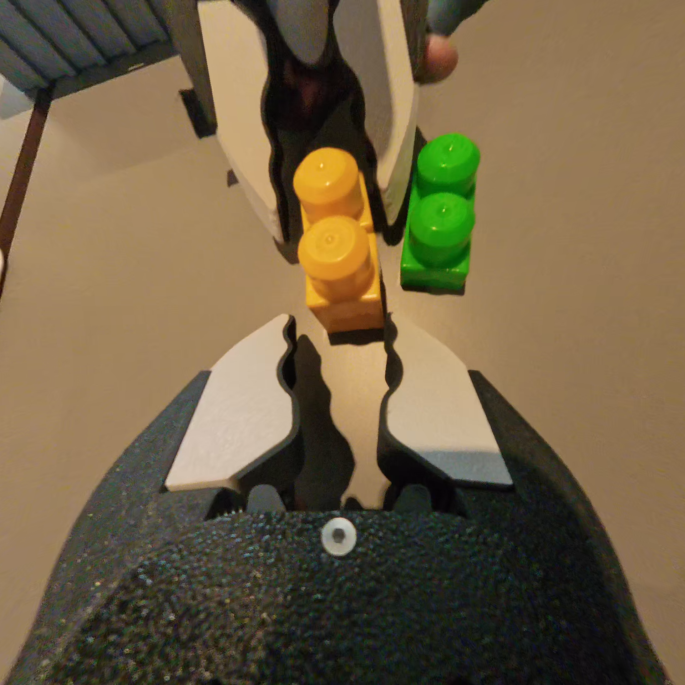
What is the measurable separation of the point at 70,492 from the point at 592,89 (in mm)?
374

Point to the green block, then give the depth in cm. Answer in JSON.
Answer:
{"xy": [439, 218], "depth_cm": 11.9}

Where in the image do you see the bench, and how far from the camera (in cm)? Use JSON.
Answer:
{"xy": [130, 259], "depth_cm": 19.7}

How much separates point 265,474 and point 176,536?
19 millimetres

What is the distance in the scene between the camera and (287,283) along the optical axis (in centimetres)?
17.0

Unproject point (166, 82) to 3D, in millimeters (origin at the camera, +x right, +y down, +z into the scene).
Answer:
(-149, -220, 243)

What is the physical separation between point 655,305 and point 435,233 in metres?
0.108

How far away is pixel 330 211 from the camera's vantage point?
11.7 centimetres

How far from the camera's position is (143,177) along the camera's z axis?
0.217m

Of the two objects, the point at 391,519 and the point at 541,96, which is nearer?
the point at 391,519

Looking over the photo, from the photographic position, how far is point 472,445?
0.069 m

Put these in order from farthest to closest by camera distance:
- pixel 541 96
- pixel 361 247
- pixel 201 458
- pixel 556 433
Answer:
pixel 541 96, pixel 556 433, pixel 361 247, pixel 201 458

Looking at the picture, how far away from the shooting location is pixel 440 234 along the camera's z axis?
0.119 metres

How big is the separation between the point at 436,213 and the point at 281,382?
0.094 metres

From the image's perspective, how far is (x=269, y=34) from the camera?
0.125 m

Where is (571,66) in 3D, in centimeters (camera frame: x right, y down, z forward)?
(13.8, -16.6, 17.3)

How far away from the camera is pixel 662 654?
0.330 ft

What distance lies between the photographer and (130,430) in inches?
6.39

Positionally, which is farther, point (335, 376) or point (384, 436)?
point (335, 376)

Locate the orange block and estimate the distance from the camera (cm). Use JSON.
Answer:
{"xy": [339, 241], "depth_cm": 10.2}
